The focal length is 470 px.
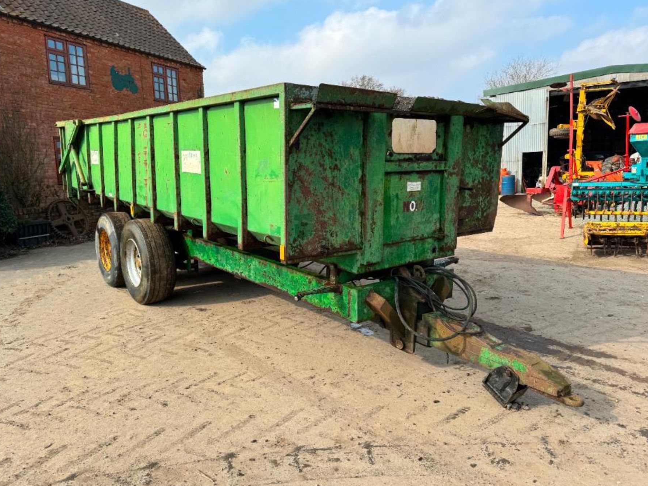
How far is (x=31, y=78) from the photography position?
12689mm

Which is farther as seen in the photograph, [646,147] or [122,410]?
[646,147]

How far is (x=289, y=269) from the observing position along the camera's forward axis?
3907 millimetres

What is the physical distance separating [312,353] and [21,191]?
36.4ft

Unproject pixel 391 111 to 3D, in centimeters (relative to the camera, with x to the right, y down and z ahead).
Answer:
(46, -90, 321)

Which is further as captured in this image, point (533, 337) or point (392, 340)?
point (533, 337)

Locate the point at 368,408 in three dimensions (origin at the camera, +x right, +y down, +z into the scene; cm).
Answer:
(32, 116, 331)

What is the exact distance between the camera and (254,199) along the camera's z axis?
3.50 m

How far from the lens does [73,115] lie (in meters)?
13.9

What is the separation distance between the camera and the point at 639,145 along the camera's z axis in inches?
378

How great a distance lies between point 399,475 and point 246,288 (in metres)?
4.18

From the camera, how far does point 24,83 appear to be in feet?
41.1

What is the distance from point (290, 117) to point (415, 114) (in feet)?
3.38

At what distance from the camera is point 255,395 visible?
3.51 metres

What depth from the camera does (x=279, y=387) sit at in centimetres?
363

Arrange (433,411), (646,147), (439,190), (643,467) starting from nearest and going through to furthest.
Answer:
(643,467) < (433,411) < (439,190) < (646,147)

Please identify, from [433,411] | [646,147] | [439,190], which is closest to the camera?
[433,411]

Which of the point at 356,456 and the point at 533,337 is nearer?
the point at 356,456

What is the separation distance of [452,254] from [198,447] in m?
2.53

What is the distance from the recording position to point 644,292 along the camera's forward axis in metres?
5.88

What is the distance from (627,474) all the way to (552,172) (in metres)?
12.3

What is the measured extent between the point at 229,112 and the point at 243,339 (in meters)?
2.18

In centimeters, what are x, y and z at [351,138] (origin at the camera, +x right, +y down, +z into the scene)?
(19, -72, 320)
